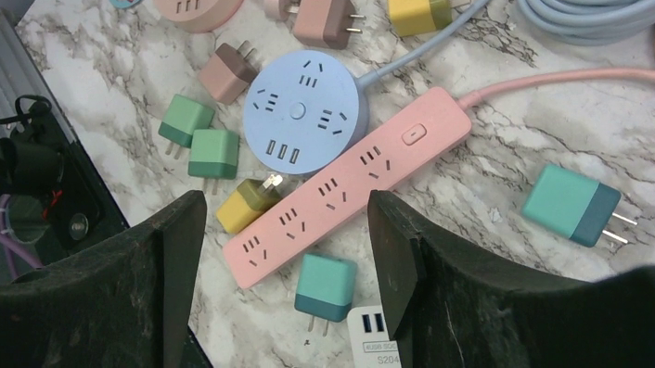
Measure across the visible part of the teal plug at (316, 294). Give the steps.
Physical span ≈ 4.4 cm
Endpoints: (296, 290), (351, 301)
Span in pixels = √((351 - 296)² + (301 - 290)²) = 56 px
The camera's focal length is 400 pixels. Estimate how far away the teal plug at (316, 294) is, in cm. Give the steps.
Depth = focal length × physical span / span in pixels = 400 × 4.4 / 56 = 31.4 cm
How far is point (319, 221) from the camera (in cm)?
32.0
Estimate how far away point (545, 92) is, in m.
0.296
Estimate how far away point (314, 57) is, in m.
0.344
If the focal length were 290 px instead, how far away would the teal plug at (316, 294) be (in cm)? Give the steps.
Depth = focal length × physical span / span in pixels = 290 × 4.4 / 56 = 22.8 cm
